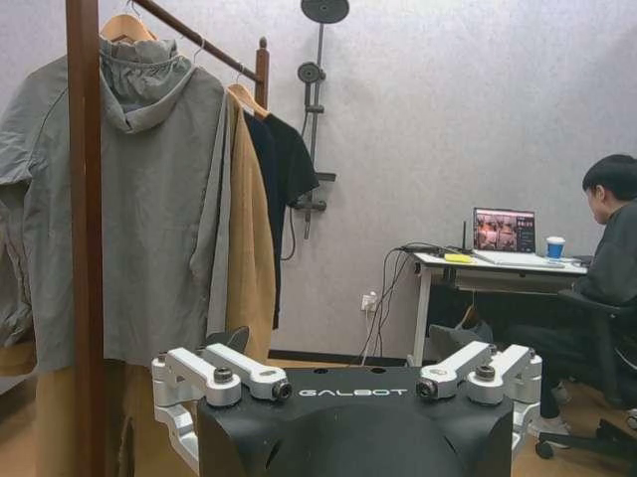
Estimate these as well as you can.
Please give distance of the garment located at (288,164) from the point at (402,216). Answer in m.
=> Straight line: 1.30 m.
What is the depth value of the garment located at (288,164), in m?
=> Its depth is about 1.14 m.
Next, the distance between the point at (530,116) and the point at (40,351). Answer in m.
=> Approximately 2.47 m.
Less than 1 m from the camera: is that where the point at (538,194) is?
=> No
From the camera, how far is the point at (84,211), in m?
=> Close to 0.73 m.
